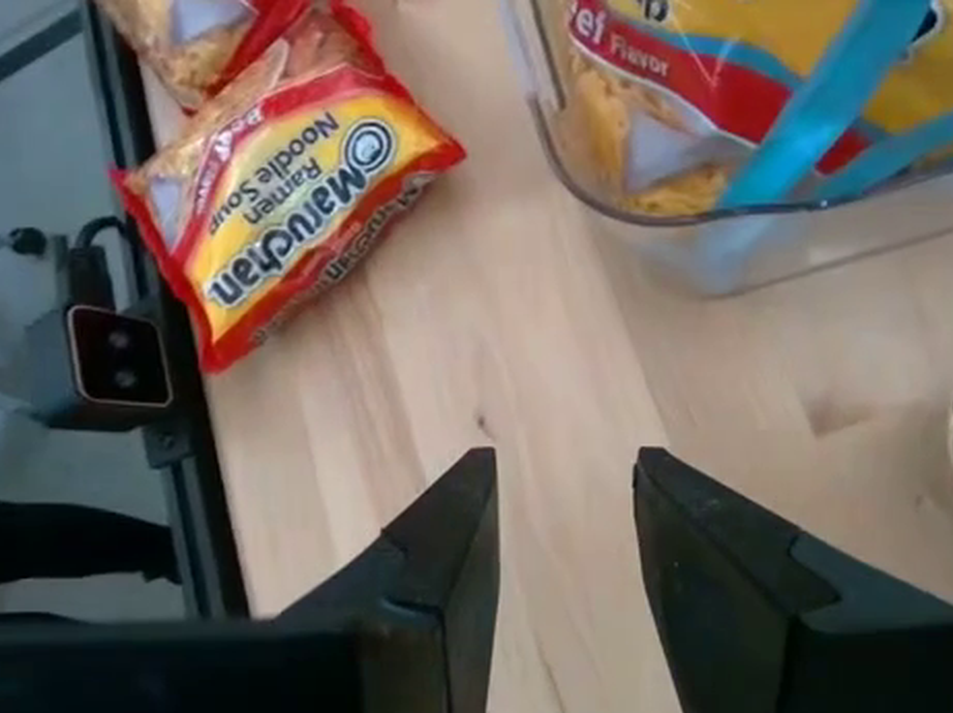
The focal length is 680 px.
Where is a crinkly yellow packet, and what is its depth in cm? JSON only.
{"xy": [309, 156], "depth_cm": 26.7}
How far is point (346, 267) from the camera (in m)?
0.28
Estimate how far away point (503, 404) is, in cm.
26.4
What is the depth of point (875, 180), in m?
0.21
